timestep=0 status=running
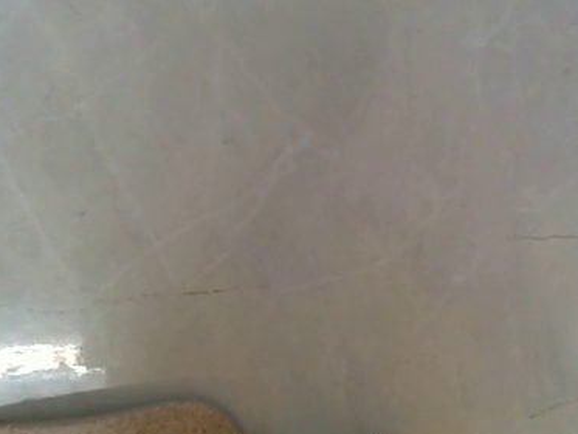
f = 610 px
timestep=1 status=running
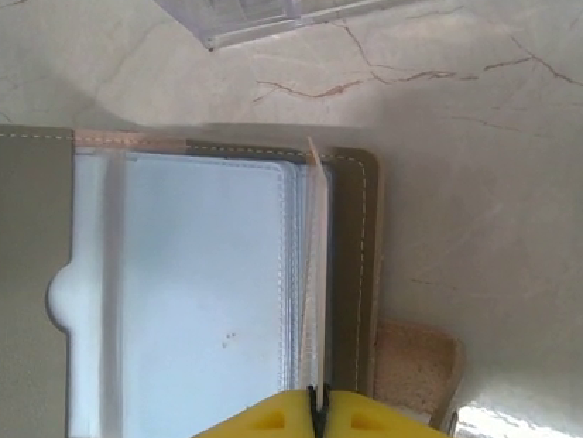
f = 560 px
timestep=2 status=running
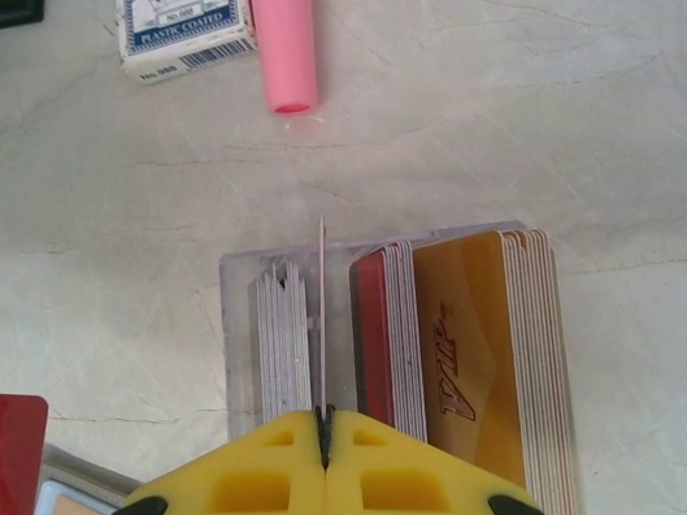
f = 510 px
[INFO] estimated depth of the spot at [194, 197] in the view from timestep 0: 79 millimetres
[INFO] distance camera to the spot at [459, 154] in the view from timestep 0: 80 millimetres
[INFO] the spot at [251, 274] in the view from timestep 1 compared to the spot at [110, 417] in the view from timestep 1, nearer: The spot at [251, 274] in the view from timestep 1
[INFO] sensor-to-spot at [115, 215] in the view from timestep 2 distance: 240 millimetres
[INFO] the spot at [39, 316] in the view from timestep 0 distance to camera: 82 millimetres
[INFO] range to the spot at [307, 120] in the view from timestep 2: 224 millimetres
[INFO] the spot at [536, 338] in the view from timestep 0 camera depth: 87 millimetres
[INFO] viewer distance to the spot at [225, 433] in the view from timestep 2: 220 millimetres
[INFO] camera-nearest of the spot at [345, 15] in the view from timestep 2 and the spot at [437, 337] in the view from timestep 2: The spot at [437, 337] in the view from timestep 2
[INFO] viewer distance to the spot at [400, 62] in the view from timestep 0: 76 millimetres
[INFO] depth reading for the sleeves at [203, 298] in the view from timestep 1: 152 millimetres
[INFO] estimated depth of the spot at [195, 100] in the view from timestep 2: 236 millimetres
